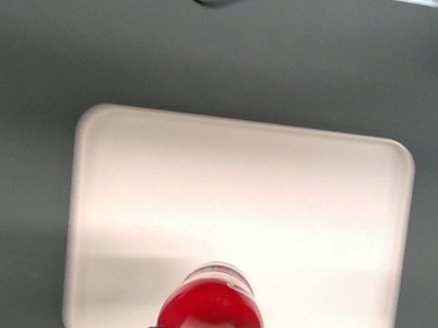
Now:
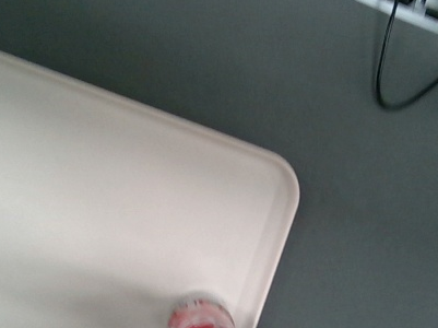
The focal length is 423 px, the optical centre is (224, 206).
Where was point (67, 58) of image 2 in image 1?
[235, 103]
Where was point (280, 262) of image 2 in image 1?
[405, 210]
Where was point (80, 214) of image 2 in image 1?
[270, 210]
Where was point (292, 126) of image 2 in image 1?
[396, 113]
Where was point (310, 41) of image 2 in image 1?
[398, 47]
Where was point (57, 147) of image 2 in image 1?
[245, 168]
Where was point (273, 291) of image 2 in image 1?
[404, 230]
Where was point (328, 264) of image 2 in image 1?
[436, 203]
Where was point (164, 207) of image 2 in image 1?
[323, 191]
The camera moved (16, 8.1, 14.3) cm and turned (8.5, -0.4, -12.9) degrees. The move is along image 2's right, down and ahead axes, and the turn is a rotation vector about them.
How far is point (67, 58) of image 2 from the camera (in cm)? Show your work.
Same point in image 1: (235, 103)
Lens distortion: small
With the camera's turn undone = (235, 103) rotated by (-8.5, 0.4, 12.9) degrees = (253, 172)
Shift in x = 253 - 67 = 186 px
Pixels from centre = 253 - 224 = 29 px
Depth = (focal length × move right - pixels from centre × move ahead) / shift = (423 × 16 - 29 × 14.3) / 186 = (6768 - 414.7) / 186 = 6353.3 / 186 = 34.2 cm
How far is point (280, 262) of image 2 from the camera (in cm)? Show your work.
Same point in image 1: (405, 210)
Lens distortion: small
With the camera's turn undone = (405, 210) rotated by (-8.5, 0.4, 12.9) degrees = (399, 315)
Shift in x = 399 - 280 = 119 px
Pixels from centre = 399 - 224 = 175 px
Depth = (focal length × move right - pixels from centre × move ahead) / shift = (423 × 16 - 175 × 14.3) / 119 = (6768 - 2502.5) / 119 = 4265.5 / 119 = 35.8 cm
